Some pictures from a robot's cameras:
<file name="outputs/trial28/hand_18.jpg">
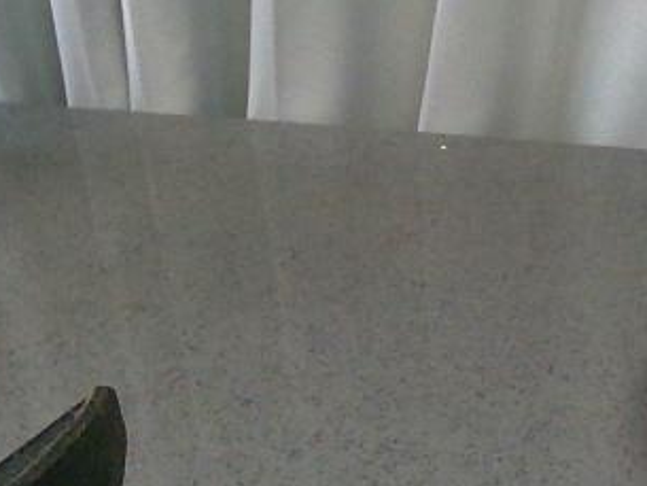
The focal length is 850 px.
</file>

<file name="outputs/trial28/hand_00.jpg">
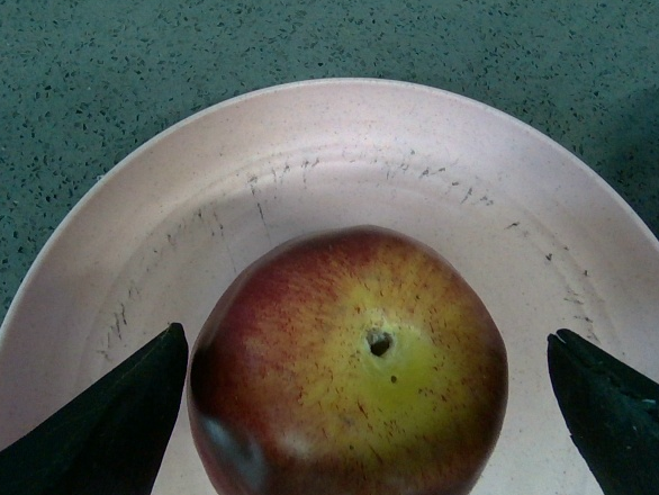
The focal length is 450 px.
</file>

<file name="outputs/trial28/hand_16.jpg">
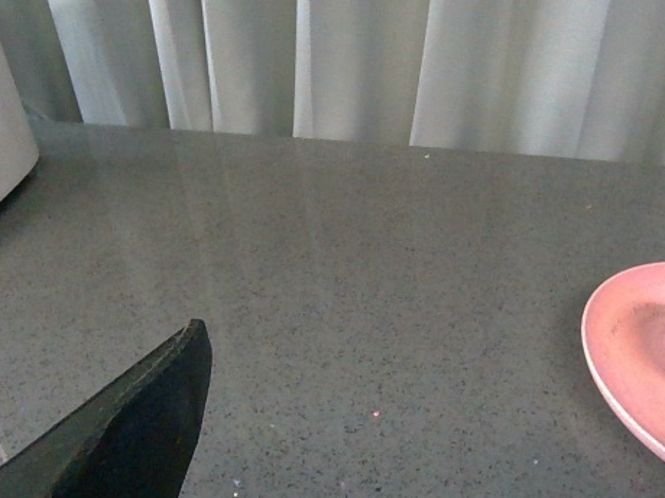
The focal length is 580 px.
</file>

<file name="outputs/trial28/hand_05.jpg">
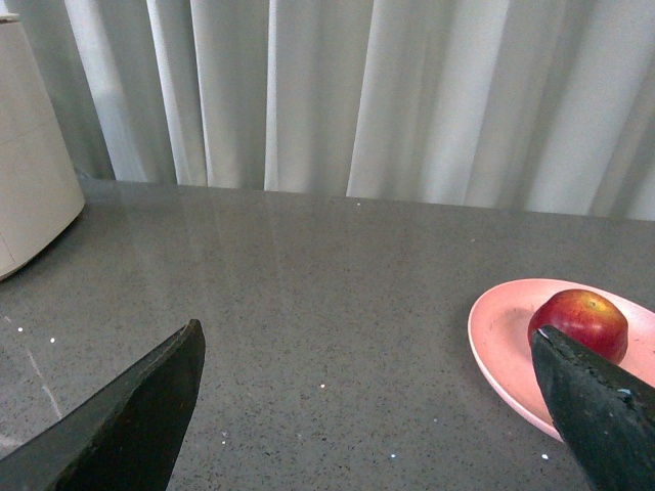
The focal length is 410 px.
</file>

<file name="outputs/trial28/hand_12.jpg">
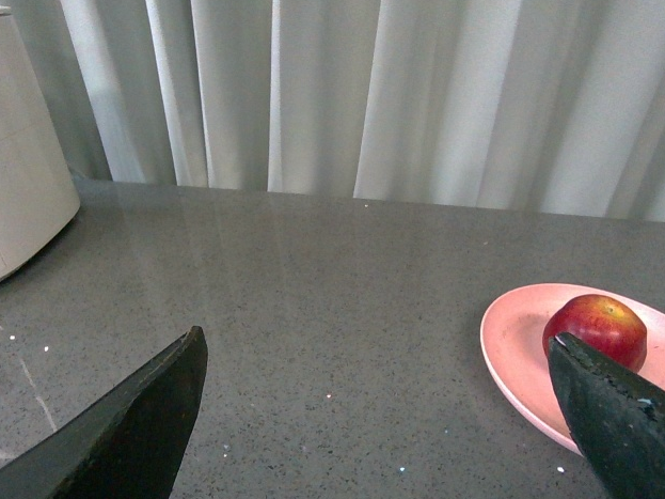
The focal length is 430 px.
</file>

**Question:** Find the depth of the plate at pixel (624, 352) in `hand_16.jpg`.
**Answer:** about 41.3 cm

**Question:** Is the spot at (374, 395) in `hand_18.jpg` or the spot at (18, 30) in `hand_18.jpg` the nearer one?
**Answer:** the spot at (374, 395) in `hand_18.jpg`

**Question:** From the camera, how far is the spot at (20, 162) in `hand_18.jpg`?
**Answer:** about 72.2 cm

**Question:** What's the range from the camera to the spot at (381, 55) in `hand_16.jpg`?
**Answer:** about 68.7 cm

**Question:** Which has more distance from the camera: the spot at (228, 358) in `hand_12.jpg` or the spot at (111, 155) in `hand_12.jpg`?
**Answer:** the spot at (111, 155) in `hand_12.jpg`

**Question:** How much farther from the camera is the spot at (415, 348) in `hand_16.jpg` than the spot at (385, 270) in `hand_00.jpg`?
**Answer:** 34.0 cm

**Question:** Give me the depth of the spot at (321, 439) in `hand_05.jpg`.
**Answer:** about 33.6 cm

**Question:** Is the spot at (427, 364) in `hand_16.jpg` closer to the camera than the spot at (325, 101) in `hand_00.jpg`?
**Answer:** no

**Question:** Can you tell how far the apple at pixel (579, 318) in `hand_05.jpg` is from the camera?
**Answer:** about 36.8 cm

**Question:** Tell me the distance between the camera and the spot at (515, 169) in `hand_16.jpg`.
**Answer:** about 68.0 cm

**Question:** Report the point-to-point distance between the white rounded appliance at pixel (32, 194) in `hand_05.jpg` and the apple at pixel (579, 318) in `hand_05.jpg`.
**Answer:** about 65.4 cm

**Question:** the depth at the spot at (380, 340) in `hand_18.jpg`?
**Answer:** about 49.6 cm

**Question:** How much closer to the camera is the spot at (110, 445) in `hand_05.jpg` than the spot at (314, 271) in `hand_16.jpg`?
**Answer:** 45.8 cm

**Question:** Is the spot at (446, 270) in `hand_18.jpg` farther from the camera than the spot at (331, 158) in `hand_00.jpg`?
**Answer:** yes

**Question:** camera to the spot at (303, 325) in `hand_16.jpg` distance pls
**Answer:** about 46.2 cm

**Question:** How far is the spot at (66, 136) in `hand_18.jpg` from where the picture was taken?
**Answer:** about 76.3 cm

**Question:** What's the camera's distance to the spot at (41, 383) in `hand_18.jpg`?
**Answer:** about 47.6 cm

